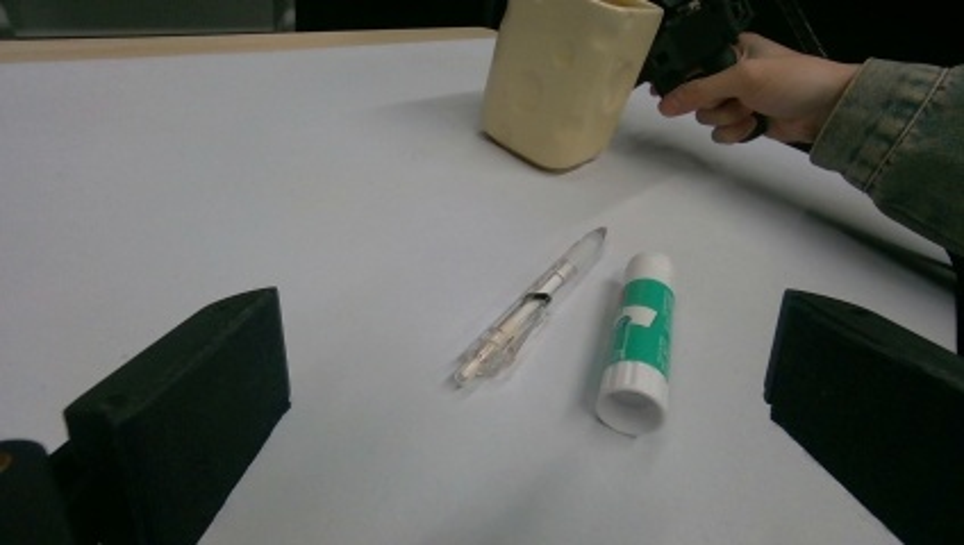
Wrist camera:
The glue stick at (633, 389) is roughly 2 cm across.
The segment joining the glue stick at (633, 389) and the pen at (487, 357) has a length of 6 cm.
